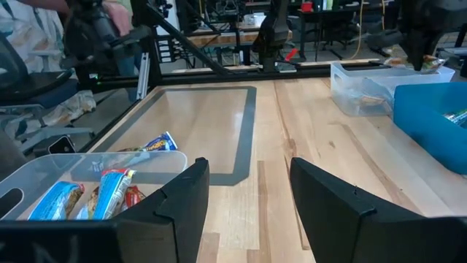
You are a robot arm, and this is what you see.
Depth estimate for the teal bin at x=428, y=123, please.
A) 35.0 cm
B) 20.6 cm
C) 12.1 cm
A
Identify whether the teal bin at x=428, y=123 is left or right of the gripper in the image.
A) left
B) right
B
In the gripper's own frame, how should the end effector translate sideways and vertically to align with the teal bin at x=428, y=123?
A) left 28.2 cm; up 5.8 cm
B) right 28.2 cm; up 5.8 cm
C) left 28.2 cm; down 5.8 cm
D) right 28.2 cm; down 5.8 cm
D
